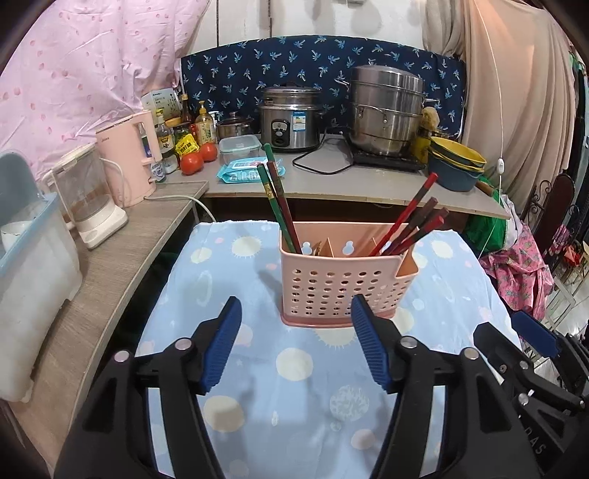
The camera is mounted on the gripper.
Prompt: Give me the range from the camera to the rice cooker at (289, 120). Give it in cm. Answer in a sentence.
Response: The range from the camera to the rice cooker at (289, 120) is 74.5 cm.

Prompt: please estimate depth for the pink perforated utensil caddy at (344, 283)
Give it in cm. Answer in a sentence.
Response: Relative to the camera, the pink perforated utensil caddy at (344, 283) sits at a depth of 26.5 cm.

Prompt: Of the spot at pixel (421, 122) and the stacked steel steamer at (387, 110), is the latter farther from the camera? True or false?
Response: false

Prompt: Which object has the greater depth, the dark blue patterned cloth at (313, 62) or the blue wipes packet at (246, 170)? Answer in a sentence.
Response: When the dark blue patterned cloth at (313, 62) and the blue wipes packet at (246, 170) are compared by camera distance, the farther is the dark blue patterned cloth.

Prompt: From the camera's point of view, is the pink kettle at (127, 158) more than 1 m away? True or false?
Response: false

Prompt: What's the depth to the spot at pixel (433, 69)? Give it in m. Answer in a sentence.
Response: From the viewpoint of this photo, the spot at pixel (433, 69) is 0.707 m away.

